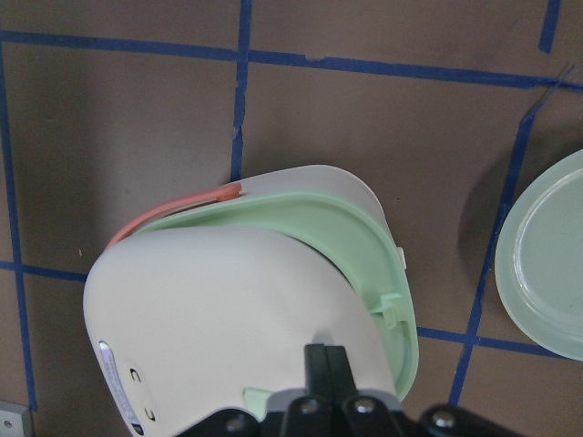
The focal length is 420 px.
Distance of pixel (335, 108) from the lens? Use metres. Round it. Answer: From where the picture was taken, pixel (335, 108) is about 0.37 m away.
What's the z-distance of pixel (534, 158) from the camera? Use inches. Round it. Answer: The distance from the camera to pixel (534, 158) is 14 in.
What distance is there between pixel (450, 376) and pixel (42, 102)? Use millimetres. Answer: Pixel (450, 376) and pixel (42, 102) are 484 mm apart.
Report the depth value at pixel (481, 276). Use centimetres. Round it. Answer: The z-distance from the camera to pixel (481, 276) is 39 cm.
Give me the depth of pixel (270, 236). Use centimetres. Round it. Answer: Pixel (270, 236) has a depth from the camera of 20 cm.
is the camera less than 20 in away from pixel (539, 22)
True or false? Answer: True
